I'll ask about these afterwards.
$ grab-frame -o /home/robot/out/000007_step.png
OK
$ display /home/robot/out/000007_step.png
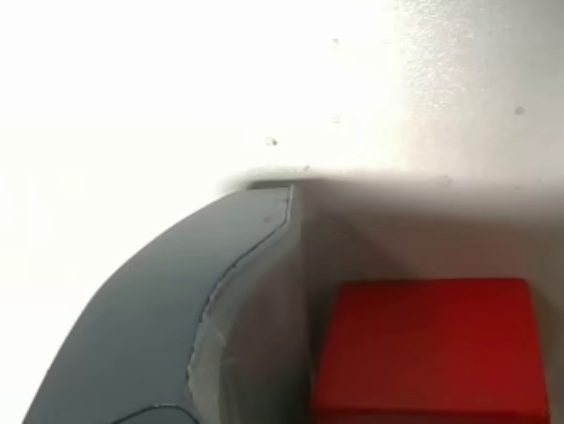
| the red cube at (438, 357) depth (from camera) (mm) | 118 |
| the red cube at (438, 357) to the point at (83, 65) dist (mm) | 89 |
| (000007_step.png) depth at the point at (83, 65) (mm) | 133 |
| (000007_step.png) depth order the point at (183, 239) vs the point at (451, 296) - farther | point at (451, 296) |
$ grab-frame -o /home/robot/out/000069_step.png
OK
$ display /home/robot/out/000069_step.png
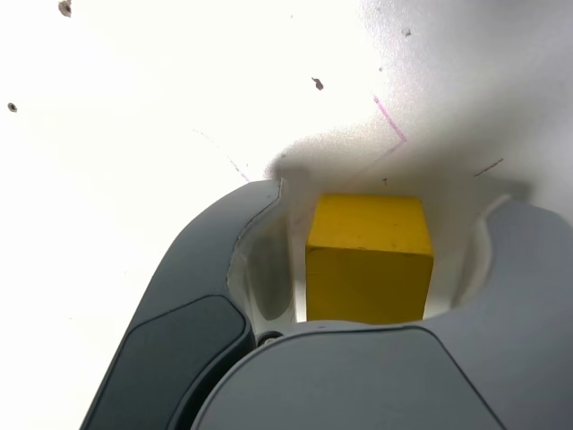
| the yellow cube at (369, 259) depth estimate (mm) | 110 |
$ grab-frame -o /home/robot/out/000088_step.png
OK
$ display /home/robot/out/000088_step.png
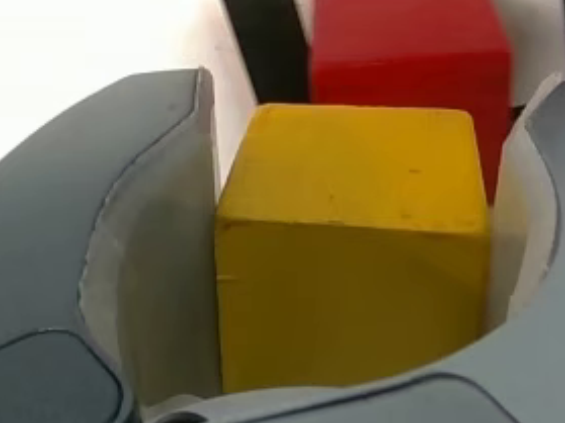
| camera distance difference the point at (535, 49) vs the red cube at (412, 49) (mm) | 39 |
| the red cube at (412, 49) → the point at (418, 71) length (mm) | 5 |
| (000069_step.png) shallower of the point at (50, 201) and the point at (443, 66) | point at (443, 66) |
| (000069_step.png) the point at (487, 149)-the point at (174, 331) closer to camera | point at (174, 331) |
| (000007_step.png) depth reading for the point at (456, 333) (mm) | 122 |
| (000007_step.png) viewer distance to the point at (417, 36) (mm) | 117 |
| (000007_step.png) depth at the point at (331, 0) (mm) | 118 |
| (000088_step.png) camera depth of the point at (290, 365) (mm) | 121 |
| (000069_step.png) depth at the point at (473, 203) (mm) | 135 |
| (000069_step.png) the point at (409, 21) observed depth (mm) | 111 |
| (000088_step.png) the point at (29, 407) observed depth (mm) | 67 |
